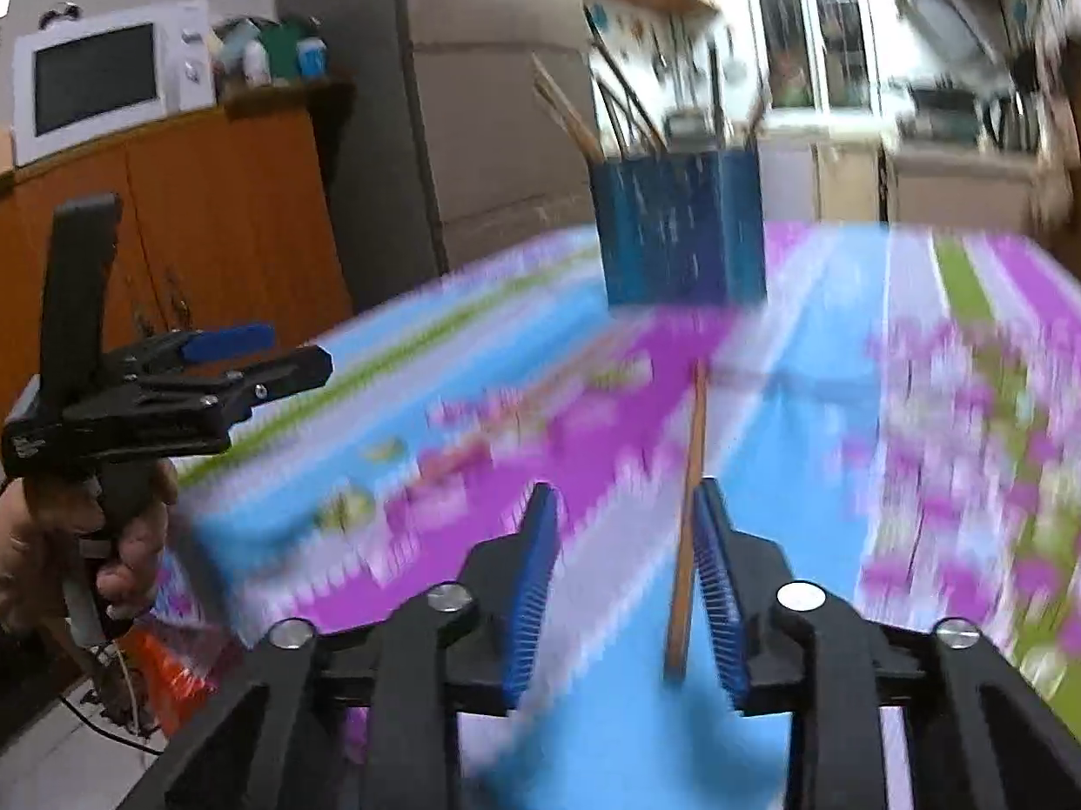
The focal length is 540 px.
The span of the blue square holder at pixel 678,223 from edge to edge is 0.14 meters.
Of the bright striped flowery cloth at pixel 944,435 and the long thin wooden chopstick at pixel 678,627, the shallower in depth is the long thin wooden chopstick.
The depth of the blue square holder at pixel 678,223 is 0.42 meters.
